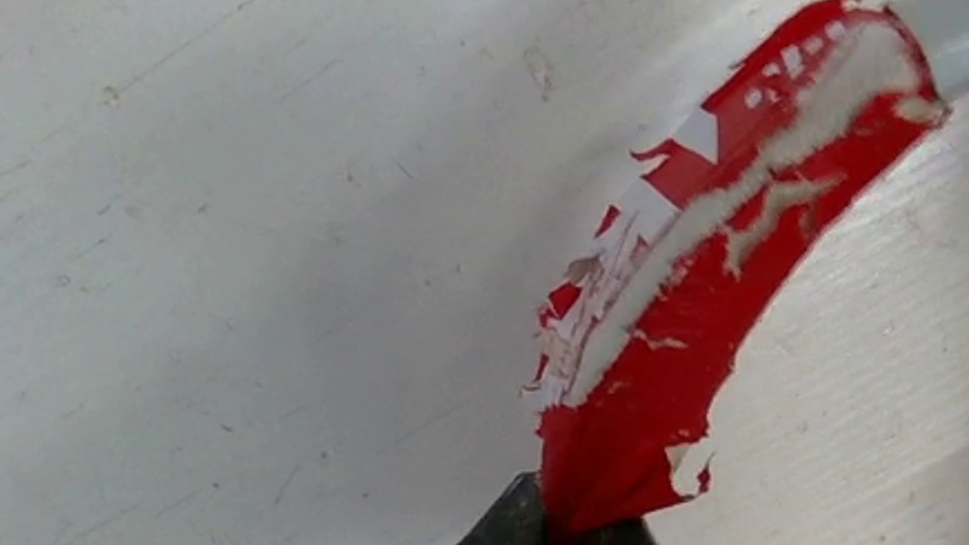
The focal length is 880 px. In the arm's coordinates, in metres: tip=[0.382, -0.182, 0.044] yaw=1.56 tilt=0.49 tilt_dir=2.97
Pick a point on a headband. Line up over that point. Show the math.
Headband: pixel (801, 127)
Where the gripper would land: (572, 500)
Offset right in the image: about 0.025 m
Offset up in the image: about 0.064 m
Image right, in the arm's axes = (cos(yaw), sin(yaw)) = (cos(1.56), sin(1.56)) = (0.011, 1.000)
Image up, in the arm's axes = (-sin(yaw), cos(yaw)) = (-1.000, 0.011)
Move = offset right * image right + offset up * image up = 0.025 * (0.011, 1.000) + 0.064 * (-1.000, 0.011) = (-0.064, 0.026) m
New position = tip + move = (0.382, -0.182) + (-0.064, 0.026) = (0.318, -0.156) m
Distance to move = sqrt((-0.064)^2 + 0.026^2) = 0.069 m
Lined up before the move (within 0.02 m)? 0.069 >= 0.02, so no
